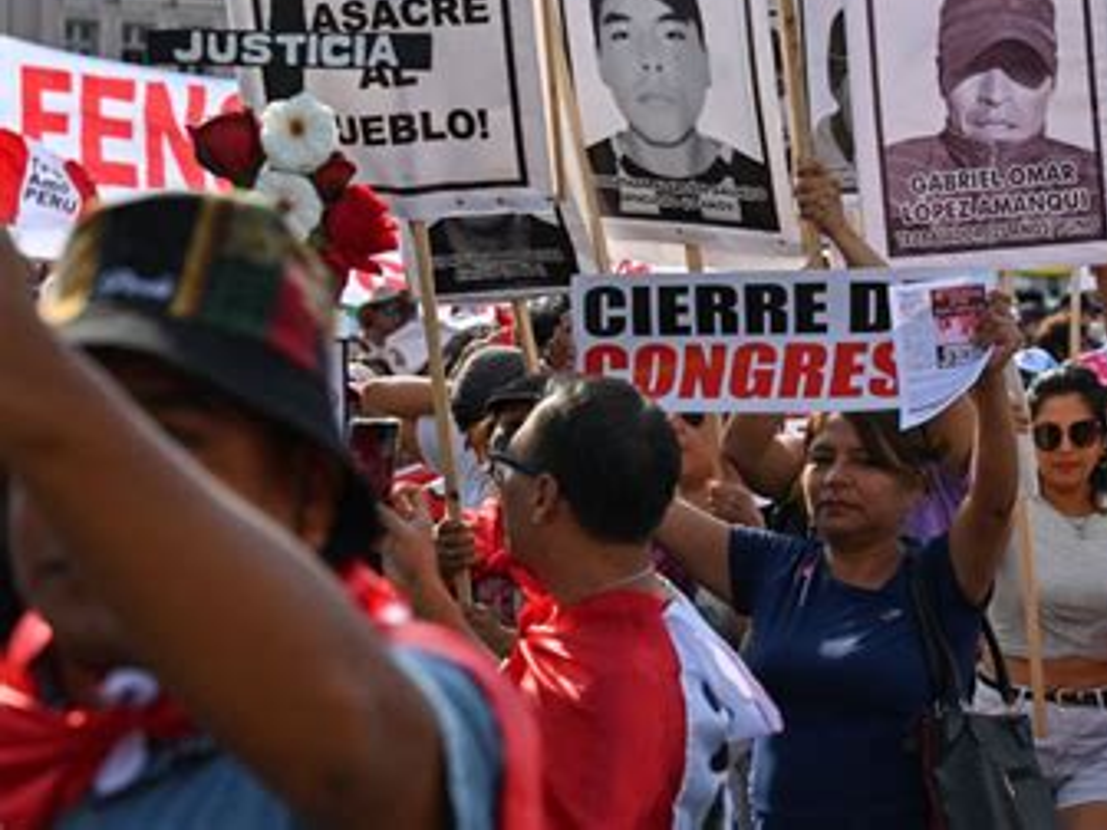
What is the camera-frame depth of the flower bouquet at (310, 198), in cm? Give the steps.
Opposite edges: (206, 119), (378, 273)
Physical size parallel to the image plane ≈ 33.7 cm
Size in the image = sqrt((378 - 206)^2 + (273 - 119)^2) = 231 px
Focal length ≈ 3580 px
Depth = focal length * physical size / size in the image = 3580 * 33.7 / 231 = 522.3 cm
